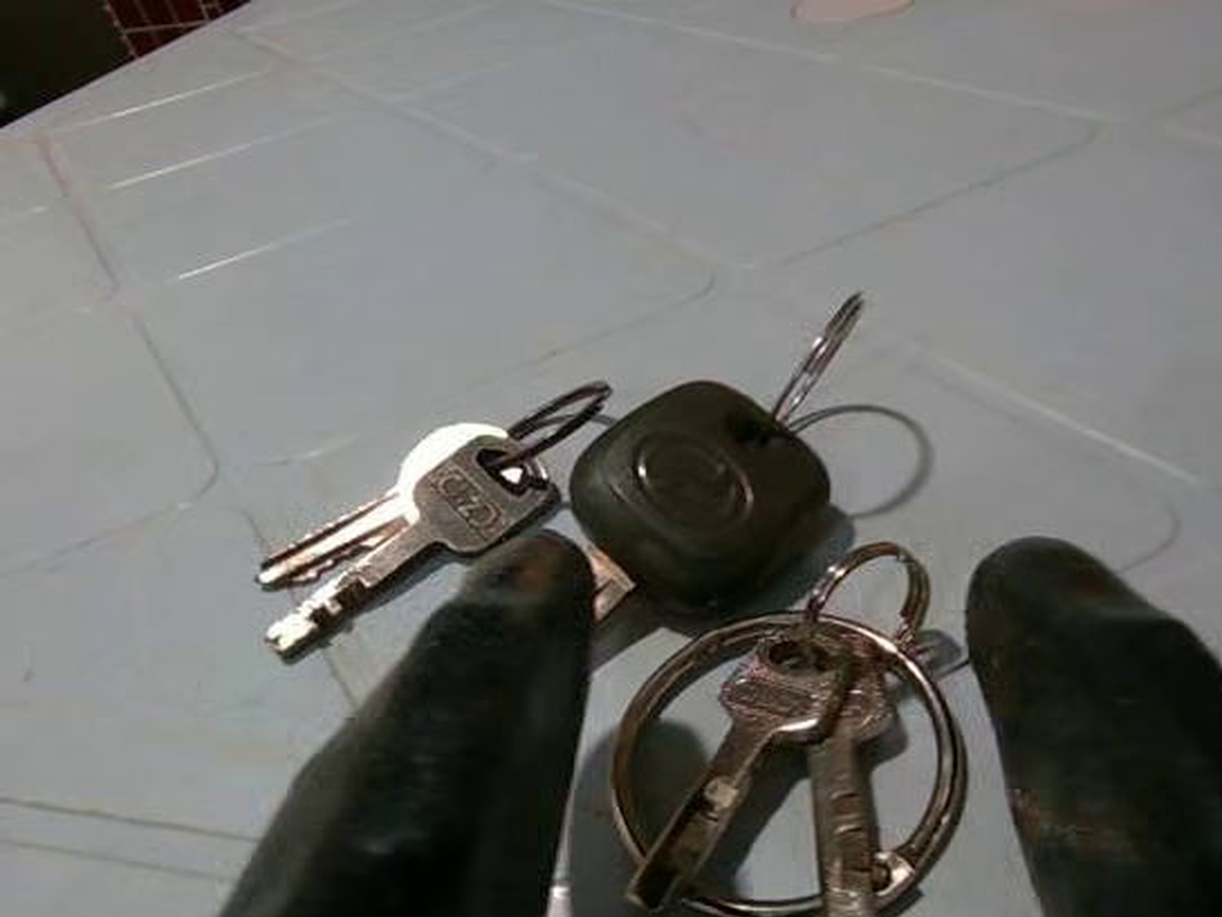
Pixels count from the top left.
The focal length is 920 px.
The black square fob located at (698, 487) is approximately three centimetres in width.
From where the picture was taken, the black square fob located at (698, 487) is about thirteen centimetres away.
